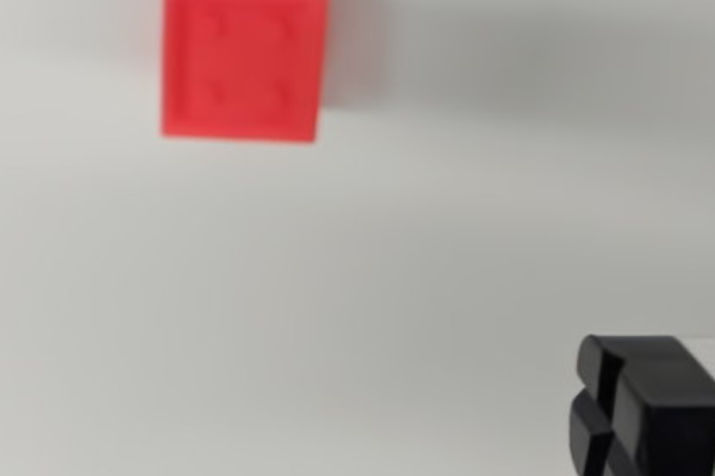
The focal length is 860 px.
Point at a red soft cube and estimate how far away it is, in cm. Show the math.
Pixel: (244, 36)
Edges: (165, 48), (323, 55)
Apparent span = √((323 - 165)² + (55 - 48)²) = 158 px
Real span ≈ 5.2 cm
Distance from the camera = focal length × real span / apparent span = 860 × 5.2 / 158 = 28.3 cm
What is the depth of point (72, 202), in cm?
35.4
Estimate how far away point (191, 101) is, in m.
0.29
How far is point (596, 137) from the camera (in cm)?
34.5
